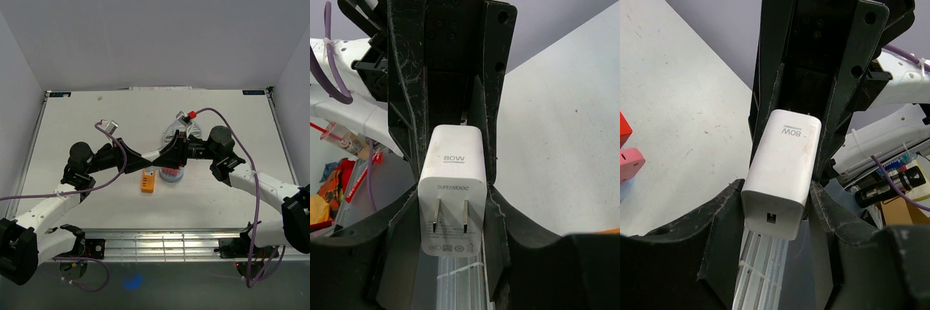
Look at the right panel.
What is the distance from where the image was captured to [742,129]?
60.7 cm

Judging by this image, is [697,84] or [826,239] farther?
[697,84]

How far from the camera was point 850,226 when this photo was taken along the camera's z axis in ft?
0.256

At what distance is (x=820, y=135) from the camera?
0.504 ft

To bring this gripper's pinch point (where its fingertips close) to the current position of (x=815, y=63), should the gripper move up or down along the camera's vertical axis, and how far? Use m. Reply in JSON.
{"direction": "up", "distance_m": 0.085}

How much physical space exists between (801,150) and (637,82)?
0.423 m

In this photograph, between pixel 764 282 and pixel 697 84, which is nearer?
pixel 764 282

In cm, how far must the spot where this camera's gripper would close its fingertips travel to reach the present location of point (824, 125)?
4.7

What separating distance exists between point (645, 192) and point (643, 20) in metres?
0.387

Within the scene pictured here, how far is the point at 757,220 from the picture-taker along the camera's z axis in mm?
136

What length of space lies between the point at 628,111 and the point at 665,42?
9.09 inches

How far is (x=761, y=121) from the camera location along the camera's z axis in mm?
157

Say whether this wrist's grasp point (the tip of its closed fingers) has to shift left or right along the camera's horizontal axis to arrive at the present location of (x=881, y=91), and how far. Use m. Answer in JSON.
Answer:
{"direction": "right", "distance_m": 0.136}

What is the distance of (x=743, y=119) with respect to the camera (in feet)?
2.067

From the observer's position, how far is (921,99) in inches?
14.46

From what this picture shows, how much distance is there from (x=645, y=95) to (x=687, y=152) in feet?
0.396

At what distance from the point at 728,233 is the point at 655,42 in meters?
0.555

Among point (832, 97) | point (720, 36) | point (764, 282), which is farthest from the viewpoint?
point (720, 36)

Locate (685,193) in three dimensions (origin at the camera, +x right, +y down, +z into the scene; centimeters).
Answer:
(-14.2, 6.2, 40.5)

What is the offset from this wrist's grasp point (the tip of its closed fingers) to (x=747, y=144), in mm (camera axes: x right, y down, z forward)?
(-64, -41, 444)

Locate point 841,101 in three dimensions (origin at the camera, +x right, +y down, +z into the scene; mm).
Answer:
(42, -33, 157)

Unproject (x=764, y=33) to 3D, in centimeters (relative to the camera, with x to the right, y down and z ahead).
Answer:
(-0.6, -7.9, 16.4)

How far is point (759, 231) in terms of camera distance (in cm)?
14.8

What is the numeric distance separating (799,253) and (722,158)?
0.258 metres

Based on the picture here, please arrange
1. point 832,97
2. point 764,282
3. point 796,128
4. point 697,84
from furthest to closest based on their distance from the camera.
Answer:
point 697,84, point 764,282, point 832,97, point 796,128

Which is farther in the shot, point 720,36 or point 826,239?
point 720,36

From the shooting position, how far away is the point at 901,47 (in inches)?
25.22
